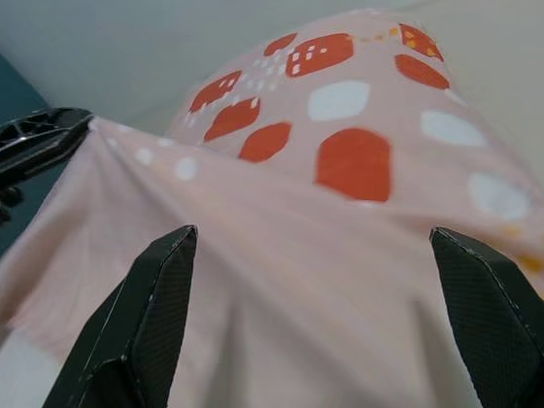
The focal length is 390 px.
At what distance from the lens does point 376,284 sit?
0.16 metres

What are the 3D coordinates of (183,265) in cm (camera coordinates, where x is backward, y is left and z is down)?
(-10.2, 2.3, 1.6)

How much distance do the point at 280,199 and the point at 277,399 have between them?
85 millimetres

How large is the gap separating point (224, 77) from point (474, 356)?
426 mm

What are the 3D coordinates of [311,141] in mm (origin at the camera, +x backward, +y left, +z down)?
(-257, -26, -41)

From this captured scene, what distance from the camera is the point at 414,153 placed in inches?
8.50

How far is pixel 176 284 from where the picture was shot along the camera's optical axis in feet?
0.31

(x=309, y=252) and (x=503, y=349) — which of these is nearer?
(x=503, y=349)

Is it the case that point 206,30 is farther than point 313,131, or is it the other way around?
point 206,30

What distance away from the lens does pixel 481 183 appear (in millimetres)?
210

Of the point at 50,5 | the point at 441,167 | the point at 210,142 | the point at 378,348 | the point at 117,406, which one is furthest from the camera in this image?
the point at 50,5

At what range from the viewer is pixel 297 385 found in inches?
6.08

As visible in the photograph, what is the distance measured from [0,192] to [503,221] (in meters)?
0.28

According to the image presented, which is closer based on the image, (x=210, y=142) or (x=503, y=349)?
(x=503, y=349)

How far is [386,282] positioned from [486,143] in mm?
123

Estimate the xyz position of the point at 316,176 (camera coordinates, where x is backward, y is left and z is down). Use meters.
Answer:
(-0.230, -0.026, -0.016)

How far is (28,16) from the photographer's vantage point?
88.8 centimetres

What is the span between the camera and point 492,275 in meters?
0.08

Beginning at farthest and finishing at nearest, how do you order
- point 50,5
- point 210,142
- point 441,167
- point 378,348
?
point 50,5, point 210,142, point 441,167, point 378,348

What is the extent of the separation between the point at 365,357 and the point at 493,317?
7.4 centimetres

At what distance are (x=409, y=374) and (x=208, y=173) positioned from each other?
0.12 m

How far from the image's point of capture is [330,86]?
0.30m

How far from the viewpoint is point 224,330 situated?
0.18 m
